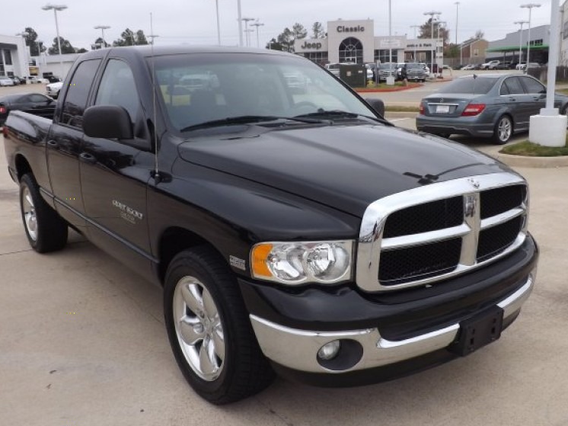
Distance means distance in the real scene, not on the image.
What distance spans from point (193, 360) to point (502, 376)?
5.75 ft

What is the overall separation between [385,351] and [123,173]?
2.05 m

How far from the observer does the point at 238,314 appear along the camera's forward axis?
278 centimetres

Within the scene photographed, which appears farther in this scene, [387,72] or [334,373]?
[387,72]

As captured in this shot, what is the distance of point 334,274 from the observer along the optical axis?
2572mm

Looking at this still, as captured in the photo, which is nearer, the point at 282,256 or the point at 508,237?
the point at 282,256

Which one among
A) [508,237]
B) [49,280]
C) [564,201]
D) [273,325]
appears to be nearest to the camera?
[273,325]

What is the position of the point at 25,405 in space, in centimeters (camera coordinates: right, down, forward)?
(-139, 104, 327)

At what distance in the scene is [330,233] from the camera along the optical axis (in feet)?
8.39

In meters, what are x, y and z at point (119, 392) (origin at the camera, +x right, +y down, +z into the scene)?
(-0.91, 1.00, 3.36)

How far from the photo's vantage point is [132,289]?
4.92 metres

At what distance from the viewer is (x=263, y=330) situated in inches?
104

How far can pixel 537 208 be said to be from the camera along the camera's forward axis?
7.11m

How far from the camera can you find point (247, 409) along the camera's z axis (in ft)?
10.3

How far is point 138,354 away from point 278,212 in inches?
66.7

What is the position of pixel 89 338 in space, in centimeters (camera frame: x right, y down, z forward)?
(-130, 84, 405)

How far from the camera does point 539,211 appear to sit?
22.9 feet

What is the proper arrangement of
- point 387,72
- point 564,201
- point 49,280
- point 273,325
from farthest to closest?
point 387,72 → point 564,201 → point 49,280 → point 273,325

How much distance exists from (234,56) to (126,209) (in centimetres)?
133

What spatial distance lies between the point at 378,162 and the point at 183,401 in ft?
5.38

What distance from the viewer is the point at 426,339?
8.65 ft

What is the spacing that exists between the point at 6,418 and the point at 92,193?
5.48 feet
